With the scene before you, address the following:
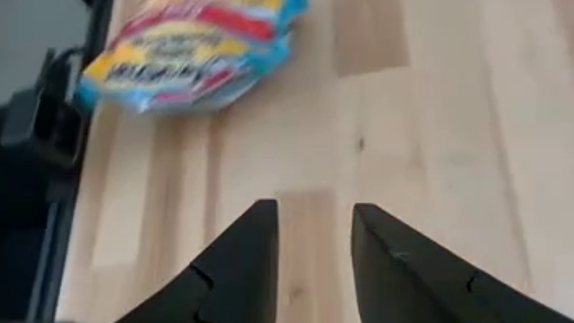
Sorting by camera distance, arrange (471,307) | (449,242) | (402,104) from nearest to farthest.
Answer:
(471,307), (449,242), (402,104)

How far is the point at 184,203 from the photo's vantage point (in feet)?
1.091

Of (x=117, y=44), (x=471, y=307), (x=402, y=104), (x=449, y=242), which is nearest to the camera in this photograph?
(x=471, y=307)

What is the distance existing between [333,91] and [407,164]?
6.9cm

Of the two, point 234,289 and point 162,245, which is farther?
point 162,245

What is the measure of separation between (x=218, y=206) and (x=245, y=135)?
1.96 inches

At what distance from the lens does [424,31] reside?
33.4cm

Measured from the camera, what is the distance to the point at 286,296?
0.290 meters

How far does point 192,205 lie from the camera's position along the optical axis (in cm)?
33.0

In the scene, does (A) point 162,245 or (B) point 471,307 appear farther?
(A) point 162,245

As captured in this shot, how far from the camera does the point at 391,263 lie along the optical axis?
0.269 feet

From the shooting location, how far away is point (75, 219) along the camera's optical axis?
1.152 ft

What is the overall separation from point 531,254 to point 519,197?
0.030 meters

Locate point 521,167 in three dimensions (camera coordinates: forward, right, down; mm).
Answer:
(283, 123, 3)

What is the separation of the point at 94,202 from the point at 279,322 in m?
0.153

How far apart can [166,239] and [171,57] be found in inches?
4.43

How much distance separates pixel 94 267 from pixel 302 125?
6.23 inches

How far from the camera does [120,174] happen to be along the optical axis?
1.168 ft

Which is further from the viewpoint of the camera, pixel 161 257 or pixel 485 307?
pixel 161 257

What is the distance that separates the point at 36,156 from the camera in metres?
0.343

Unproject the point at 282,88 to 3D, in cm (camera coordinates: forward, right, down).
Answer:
(34.7, -0.3, -4.8)

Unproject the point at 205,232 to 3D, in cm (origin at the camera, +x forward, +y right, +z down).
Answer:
(32.0, -5.0, 4.3)

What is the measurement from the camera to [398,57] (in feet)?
1.088
